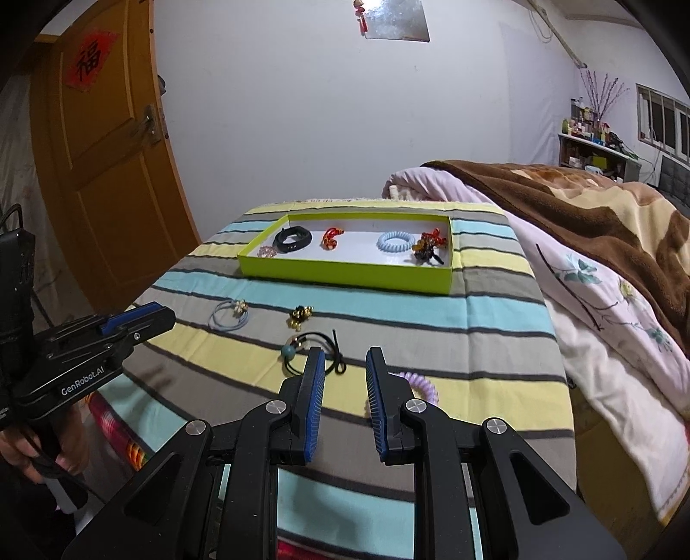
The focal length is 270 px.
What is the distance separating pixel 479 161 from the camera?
4.720 feet

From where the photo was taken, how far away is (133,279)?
1.120 meters

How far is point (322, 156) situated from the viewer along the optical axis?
1277mm

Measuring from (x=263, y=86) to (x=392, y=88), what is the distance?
678mm

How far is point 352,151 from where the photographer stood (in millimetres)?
1290

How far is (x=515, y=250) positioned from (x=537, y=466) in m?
0.352

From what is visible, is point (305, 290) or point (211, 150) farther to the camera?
point (211, 150)

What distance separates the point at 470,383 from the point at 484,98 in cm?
181.4

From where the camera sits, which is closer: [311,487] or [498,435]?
[498,435]

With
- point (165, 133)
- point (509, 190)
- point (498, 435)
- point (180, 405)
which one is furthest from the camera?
point (165, 133)

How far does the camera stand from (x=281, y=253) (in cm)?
39.9

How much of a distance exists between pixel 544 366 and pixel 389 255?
236 millimetres

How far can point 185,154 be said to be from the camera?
108.9 cm

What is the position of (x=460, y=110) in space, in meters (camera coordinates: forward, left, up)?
(1.219, -0.708, 1.085)

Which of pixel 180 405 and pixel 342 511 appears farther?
pixel 180 405

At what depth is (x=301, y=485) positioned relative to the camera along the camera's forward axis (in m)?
0.136

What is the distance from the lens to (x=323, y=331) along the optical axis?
25.6 cm

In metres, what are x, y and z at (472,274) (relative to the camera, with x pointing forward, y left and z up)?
(0.288, -0.153, 0.018)

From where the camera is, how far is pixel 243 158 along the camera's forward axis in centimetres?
119.1

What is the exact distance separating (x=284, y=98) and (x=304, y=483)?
4.741 feet

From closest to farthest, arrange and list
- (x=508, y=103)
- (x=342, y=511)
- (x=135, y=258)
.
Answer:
(x=342, y=511) < (x=135, y=258) < (x=508, y=103)

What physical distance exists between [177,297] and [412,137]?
144.1 cm

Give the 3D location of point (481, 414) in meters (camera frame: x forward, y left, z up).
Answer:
(0.159, -0.101, -0.091)
